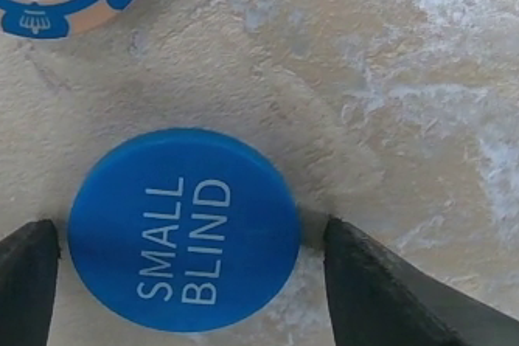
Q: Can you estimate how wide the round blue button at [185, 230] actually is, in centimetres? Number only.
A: 4.9
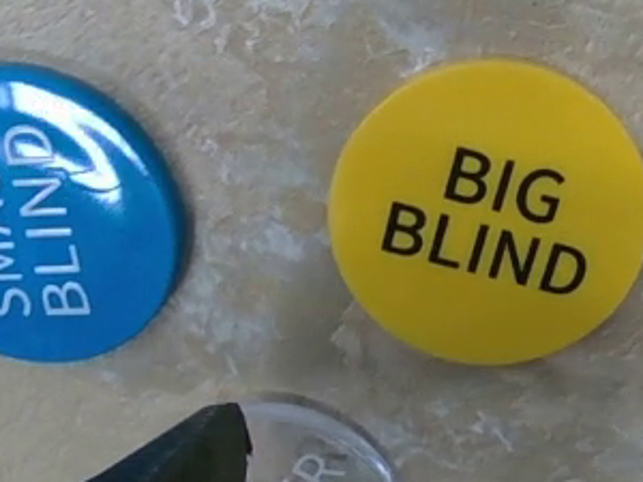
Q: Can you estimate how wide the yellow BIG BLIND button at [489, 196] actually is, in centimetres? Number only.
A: 4.9
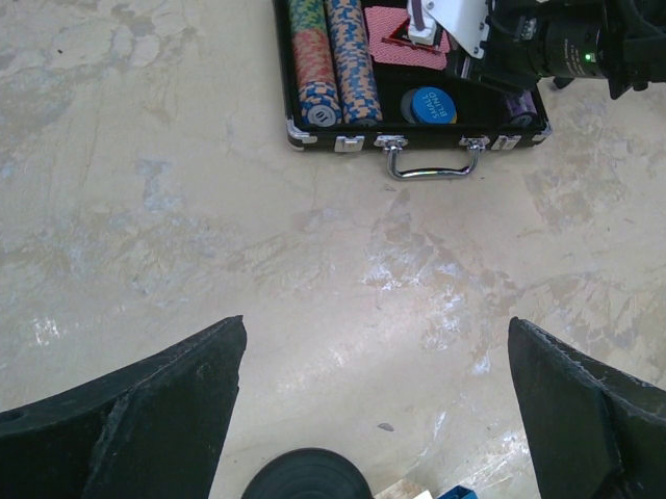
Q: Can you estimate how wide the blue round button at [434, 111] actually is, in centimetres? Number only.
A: 5.0
